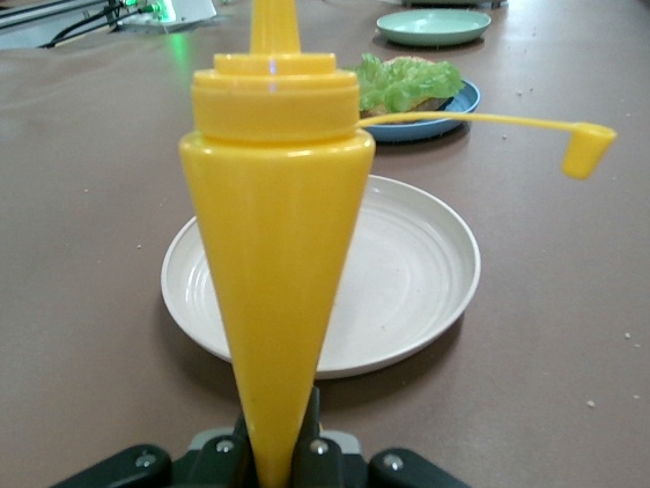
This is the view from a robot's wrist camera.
estimated depth of the spot at (139,204) ... 39.2 cm
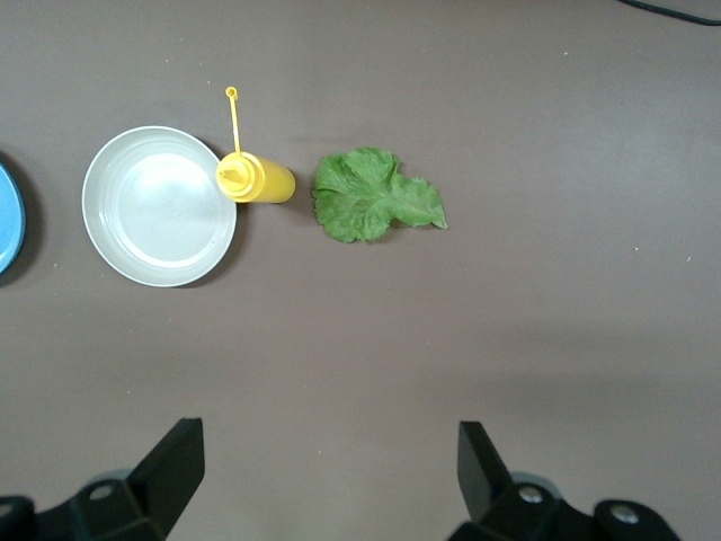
estimated depth of the spot at (107,524) ... 9.5 cm
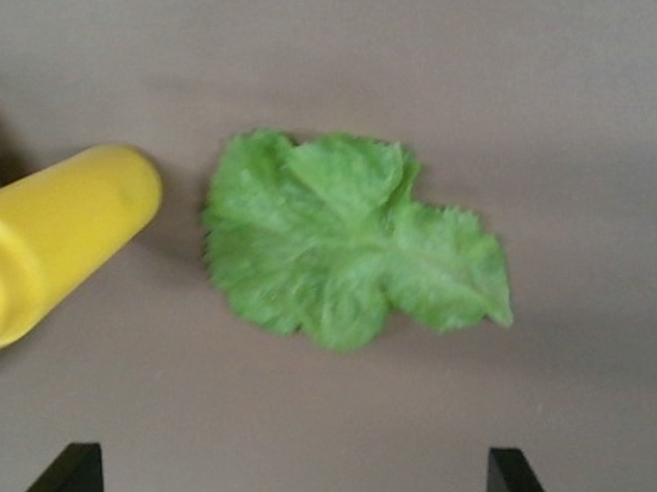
estimated depth of the spot at (627,382) ... 36.6 cm
